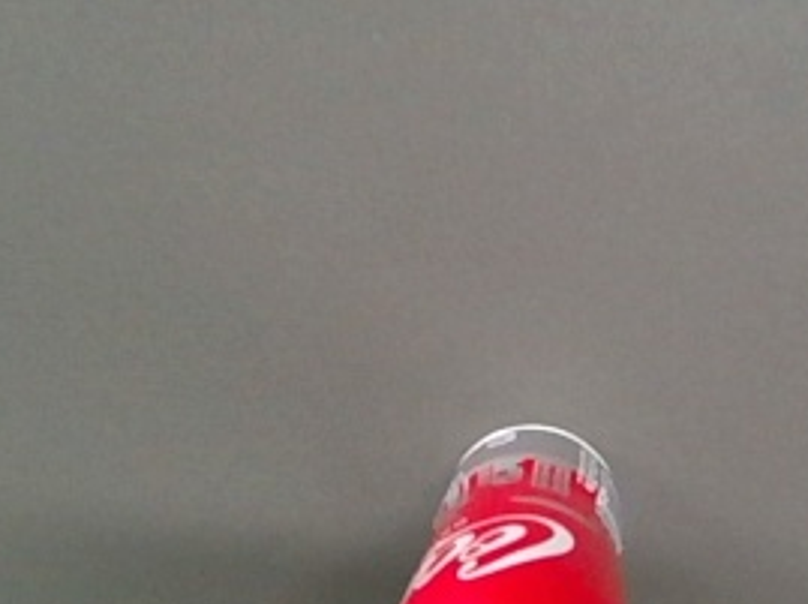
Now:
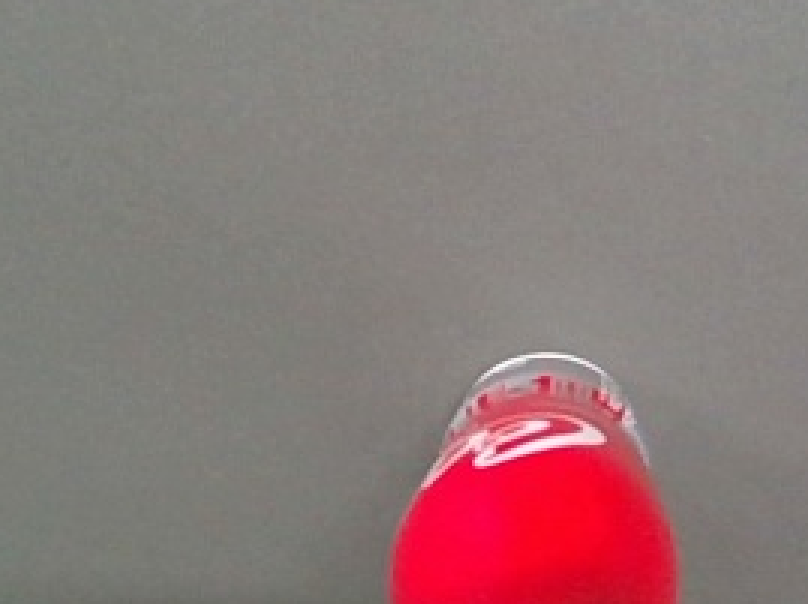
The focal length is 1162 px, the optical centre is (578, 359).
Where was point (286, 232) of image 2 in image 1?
[302, 325]
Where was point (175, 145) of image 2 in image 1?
[203, 248]
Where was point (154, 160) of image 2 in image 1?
[184, 260]
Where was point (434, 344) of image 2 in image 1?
[432, 424]
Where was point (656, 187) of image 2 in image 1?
[630, 292]
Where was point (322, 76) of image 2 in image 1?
[335, 190]
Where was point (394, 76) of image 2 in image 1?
[399, 191]
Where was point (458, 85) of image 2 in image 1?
[456, 200]
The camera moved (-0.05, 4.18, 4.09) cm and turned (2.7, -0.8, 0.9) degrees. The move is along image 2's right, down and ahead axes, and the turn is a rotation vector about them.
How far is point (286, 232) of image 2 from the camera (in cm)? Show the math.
Same point in image 1: (302, 325)
Lens distortion: small
Without the rotation = (302, 325) rotated by (-2.7, 0.8, -0.9) degrees = (319, 384)
Disparity in y = 384 − 232 = 152 px
Pixels from centre = 384 − 359 = 25 px
Depth = (focal length × move down − pixels from centre × move ahead) / disparity = (1162 × 4.18 − 25 × 4.09) / 152 = (4857.16 − 102.25) / 152 = 4754.91 / 152 = 31.3 cm
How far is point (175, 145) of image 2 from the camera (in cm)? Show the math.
Same point in image 1: (203, 248)
Lens distortion: small
Without the rotation = (203, 248) rotated by (-2.7, 0.8, -0.9) degrees = (221, 309)
Disparity in y = 309 − 145 = 164 px
Pixels from centre = 309 − 359 = -50 px
Depth = (focal length × move down − pixels from centre × move ahead) / disparity = (1162 × 4.18 − (-50) × 4.09) / 164 = (4857.16 − (-204.5)) / 164 = 5061.66 / 164 = 30.9 cm
